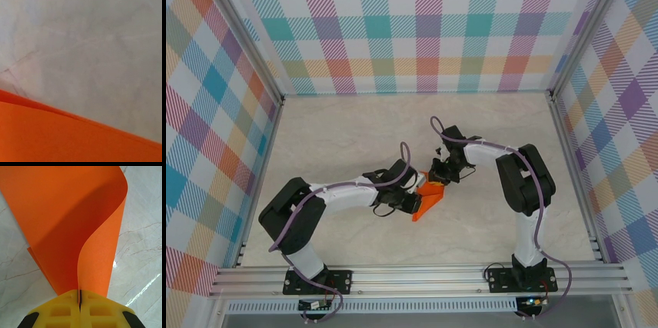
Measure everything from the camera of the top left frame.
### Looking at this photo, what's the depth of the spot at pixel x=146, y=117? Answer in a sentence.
The spot at pixel x=146, y=117 is at a depth of 63 millimeters.

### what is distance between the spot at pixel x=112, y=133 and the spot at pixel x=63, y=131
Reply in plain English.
Straight-line distance, the spot at pixel x=112, y=133 to the spot at pixel x=63, y=131: 13 millimeters.

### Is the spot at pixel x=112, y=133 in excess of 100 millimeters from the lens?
no

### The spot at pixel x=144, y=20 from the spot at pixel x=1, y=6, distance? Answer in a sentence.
The real-world distance between the spot at pixel x=144, y=20 and the spot at pixel x=1, y=6 is approximately 34 millimeters.

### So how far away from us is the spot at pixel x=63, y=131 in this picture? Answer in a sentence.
Relative to the camera, the spot at pixel x=63, y=131 sits at a depth of 73 millimeters.

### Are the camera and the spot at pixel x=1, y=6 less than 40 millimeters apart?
no

